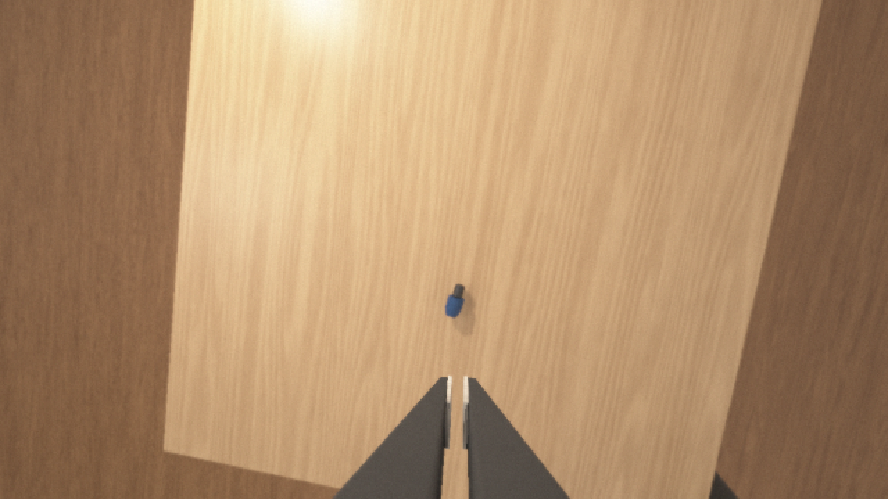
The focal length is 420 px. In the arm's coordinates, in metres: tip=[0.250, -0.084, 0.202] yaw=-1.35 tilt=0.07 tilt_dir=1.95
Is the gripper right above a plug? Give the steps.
Plug: at (455, 301)
Spot straight below the gripper: (479, 278)
Offset right in the picture ~ -0.023 m
Offset up in the picture ~ -0.023 m
Picture right, in the arm's axes = (cos(yaw), sin(yaw)) = (cos(-1.35), sin(-1.35)) = (0.219, -0.976)
Picture up, in the arm's axes = (-sin(yaw), cos(yaw)) = (0.976, 0.219)
Move = offset right * picture right + offset up * picture up = -0.023 * (0.219, -0.976) + (-0.023) * (0.976, 0.219) = (-0.027, 0.017) m
Goal = tip + move = (0.250, -0.084) + (-0.027, 0.017) = (0.223, -0.067) m
Distance to move = sqrt((-0.027)**2 + 0.017**2) = 0.032 m
Lined up (within 0.02 m)? 0.032 >= 0.02, so no
